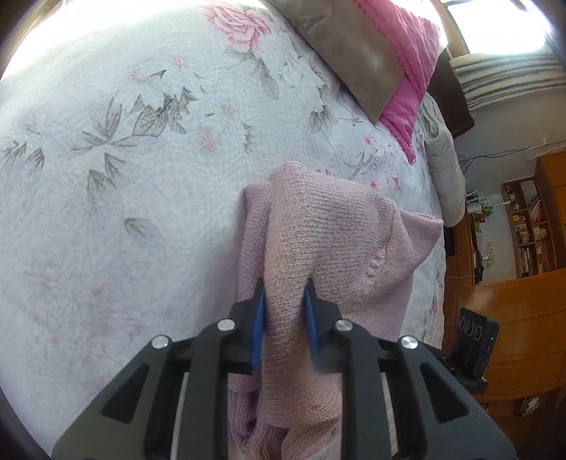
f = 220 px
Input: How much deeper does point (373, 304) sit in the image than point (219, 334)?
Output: 10 cm.
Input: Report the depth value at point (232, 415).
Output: 11 cm.
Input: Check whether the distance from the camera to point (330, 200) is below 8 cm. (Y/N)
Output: N.
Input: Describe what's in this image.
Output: A black gripper is over a crumpled piece of cloth on a flower-patterned bedspread, with cushions at the top and wooden shelves off to the right.
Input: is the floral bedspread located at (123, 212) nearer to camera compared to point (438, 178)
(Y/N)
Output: Y.
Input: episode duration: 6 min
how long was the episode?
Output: 6 min
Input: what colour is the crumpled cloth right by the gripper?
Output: dusty pink / mauve
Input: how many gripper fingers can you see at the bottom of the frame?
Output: two
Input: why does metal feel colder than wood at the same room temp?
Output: Metal conducts heat away from your skin faster than wood does.
